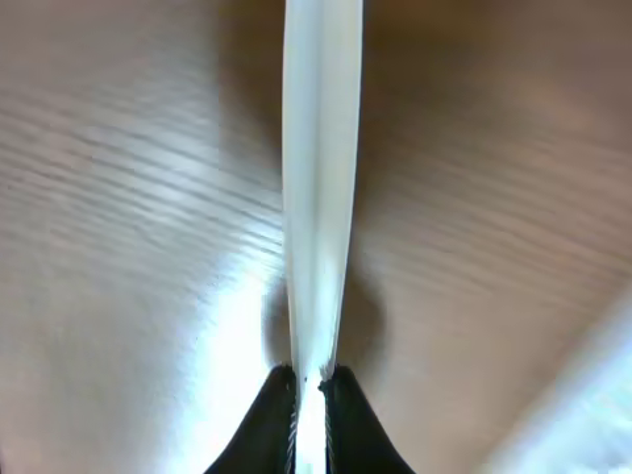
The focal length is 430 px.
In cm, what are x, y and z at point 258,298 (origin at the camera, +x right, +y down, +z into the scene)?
(-1.7, 1.8, 12.7)

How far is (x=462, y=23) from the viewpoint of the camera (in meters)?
0.093

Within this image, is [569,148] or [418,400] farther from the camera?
[418,400]

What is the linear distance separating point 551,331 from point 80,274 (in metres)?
0.146

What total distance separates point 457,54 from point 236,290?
0.084 m

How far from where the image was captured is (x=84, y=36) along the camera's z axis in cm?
9.1

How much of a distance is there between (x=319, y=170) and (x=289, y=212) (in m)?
0.014

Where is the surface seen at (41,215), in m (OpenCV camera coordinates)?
(-0.073, -0.006, 0.111)

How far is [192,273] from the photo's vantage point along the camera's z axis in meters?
0.122

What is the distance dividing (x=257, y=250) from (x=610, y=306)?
0.111 m

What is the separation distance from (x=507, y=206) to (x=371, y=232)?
37mm

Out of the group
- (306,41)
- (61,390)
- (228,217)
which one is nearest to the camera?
(306,41)

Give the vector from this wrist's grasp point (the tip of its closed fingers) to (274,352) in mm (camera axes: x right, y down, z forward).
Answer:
(-10, 3, 42)

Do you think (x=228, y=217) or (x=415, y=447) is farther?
(x=415, y=447)

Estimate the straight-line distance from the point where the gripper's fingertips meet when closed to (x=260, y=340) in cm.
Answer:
4.3

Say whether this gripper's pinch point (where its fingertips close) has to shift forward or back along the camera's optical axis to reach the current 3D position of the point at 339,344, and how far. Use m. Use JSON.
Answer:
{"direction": "forward", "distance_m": 0.043}

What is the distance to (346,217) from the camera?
113mm

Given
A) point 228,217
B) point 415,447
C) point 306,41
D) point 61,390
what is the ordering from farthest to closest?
point 415,447 → point 61,390 → point 228,217 → point 306,41

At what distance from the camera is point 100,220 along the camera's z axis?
112 mm

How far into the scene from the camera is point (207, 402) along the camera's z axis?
0.149 meters

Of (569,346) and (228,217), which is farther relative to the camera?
(569,346)

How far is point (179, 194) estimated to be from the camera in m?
0.110

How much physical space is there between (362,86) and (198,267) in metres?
0.066

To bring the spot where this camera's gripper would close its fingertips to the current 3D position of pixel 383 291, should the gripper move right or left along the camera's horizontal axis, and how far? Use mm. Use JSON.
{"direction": "right", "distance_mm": 23}

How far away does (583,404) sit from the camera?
0.513 feet

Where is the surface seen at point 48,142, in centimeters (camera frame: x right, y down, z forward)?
(-6.5, -2.3, 10.2)

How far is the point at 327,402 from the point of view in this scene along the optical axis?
74mm
